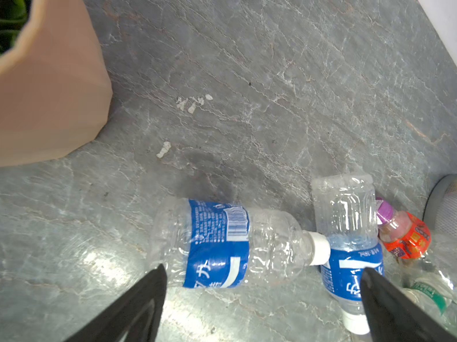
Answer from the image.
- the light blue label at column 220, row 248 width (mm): 44
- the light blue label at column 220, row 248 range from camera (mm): 148
